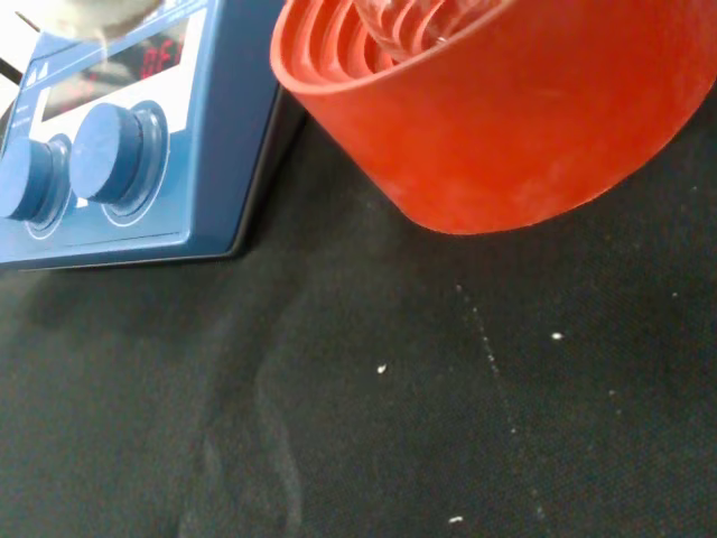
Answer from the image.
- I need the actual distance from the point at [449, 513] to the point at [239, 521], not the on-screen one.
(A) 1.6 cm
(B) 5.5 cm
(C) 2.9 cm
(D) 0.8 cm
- (B)
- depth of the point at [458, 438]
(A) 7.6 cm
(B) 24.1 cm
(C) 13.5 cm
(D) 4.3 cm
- (C)
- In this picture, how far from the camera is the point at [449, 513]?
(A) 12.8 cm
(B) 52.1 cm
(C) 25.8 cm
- (A)
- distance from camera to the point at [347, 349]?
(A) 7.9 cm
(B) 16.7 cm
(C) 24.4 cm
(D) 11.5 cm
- (B)
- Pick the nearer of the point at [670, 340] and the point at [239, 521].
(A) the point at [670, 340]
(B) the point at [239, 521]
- (A)
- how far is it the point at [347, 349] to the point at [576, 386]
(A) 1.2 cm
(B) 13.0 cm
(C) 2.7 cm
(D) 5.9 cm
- (D)
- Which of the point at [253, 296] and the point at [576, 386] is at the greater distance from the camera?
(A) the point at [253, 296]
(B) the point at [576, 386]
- (A)
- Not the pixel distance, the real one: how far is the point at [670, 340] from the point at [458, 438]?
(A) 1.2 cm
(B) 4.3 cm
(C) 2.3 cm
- (B)
